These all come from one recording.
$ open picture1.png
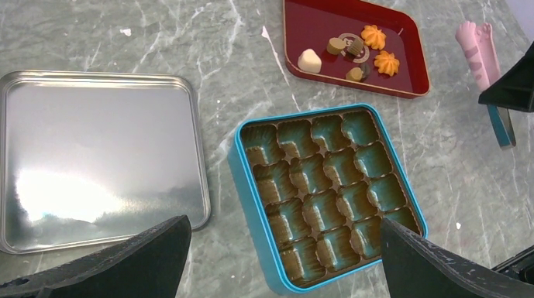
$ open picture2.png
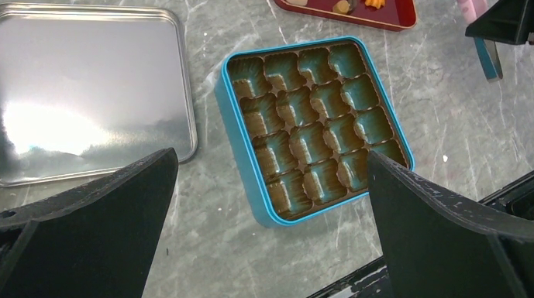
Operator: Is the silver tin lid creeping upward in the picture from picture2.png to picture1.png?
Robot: No
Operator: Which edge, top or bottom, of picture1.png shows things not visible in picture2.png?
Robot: Top
